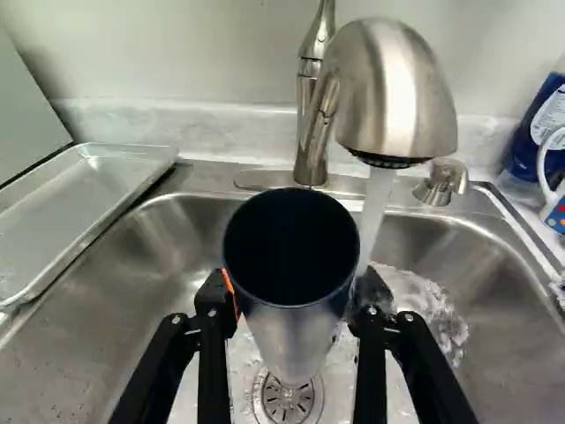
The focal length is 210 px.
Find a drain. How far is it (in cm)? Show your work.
Location: (277, 404)
Endpoints: (253, 395), (322, 395)
Apparent span = 322 - 253 = 69 px
Real span ≈ 10.9 cm
Distance from the camera = focal length × real span / apparent span = 210 × 10.9 / 69 = 33.2 cm
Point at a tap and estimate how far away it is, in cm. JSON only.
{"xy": [381, 96], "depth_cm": 8.9}
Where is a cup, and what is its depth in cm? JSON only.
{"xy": [291, 252], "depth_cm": 17.7}
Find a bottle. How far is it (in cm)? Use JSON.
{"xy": [528, 143], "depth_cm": 30.6}
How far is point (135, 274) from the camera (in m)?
0.331
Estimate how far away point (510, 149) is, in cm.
34.1
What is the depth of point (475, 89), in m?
0.326
